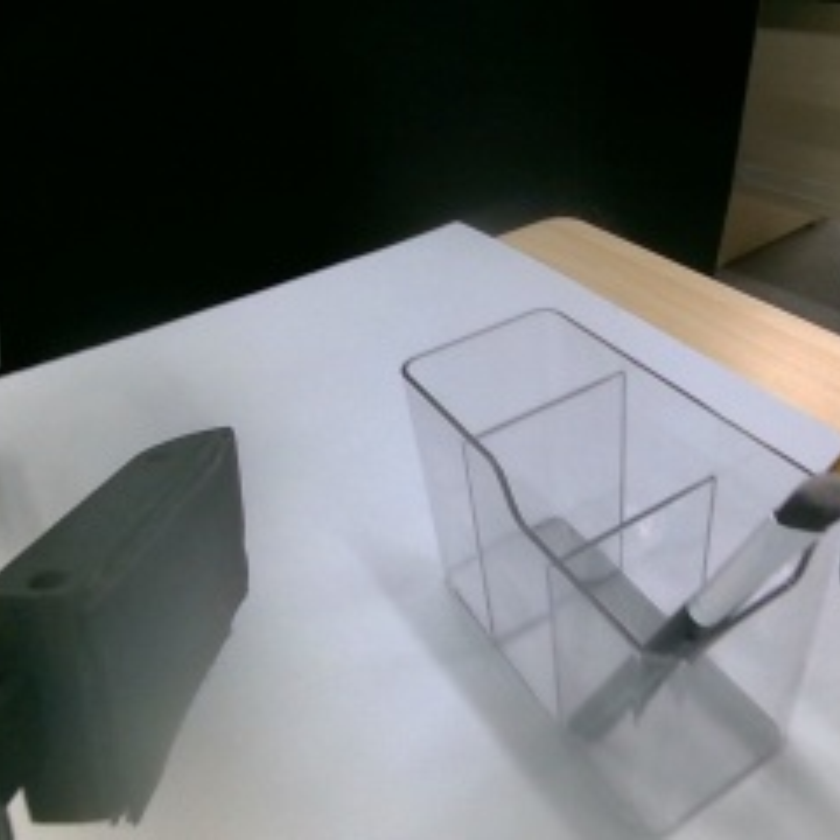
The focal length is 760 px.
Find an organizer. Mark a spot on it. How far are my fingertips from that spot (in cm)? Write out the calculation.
Where the fingertips would meet: pixel (537, 477), depth ≈ 11.2 cm
Organizer: pixel (607, 488), depth ≈ 26.2 cm
Ahead = object depth - fingertip depth = 26.2 - 11.2 = 15.0 cm
Right of the fingertips ≈ 3.6 cm
Down from the fingertips ≈ 1.5 cm
Total distance = √(ahead² + right² + down²) = √(15.0² + 3.6² + 1.5²) = 15.5 cm
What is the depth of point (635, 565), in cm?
21.7
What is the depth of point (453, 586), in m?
0.294
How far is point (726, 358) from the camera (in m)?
0.437
